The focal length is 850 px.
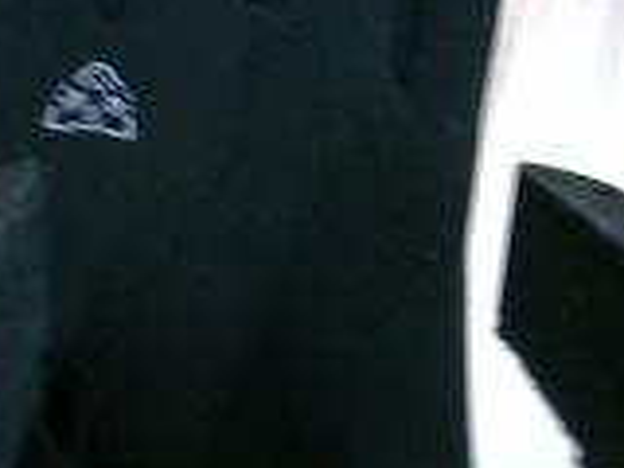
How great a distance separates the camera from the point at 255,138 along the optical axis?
161mm

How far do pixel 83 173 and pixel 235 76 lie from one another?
3.8cm

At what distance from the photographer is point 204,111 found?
0.159 meters

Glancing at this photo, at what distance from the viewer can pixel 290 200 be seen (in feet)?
0.516

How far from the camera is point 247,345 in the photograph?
0.140m

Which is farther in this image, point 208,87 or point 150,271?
point 208,87

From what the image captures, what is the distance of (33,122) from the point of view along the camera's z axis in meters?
0.148

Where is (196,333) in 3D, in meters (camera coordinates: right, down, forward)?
(-0.019, 0.016, 0.138)

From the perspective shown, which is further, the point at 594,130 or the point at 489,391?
the point at 594,130

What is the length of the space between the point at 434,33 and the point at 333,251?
0.059 m

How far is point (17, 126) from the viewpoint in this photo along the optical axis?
14.8cm

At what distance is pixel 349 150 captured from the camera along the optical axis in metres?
0.164

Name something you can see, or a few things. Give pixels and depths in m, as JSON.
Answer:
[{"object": "top glove", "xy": [235, 95], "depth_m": 0.162}]

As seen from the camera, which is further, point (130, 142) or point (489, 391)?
point (489, 391)

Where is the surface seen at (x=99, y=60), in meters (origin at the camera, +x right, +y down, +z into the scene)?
(-0.041, -0.033, 0.156)

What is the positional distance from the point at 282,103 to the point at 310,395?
2.28 inches

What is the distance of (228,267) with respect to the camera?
14.6 centimetres
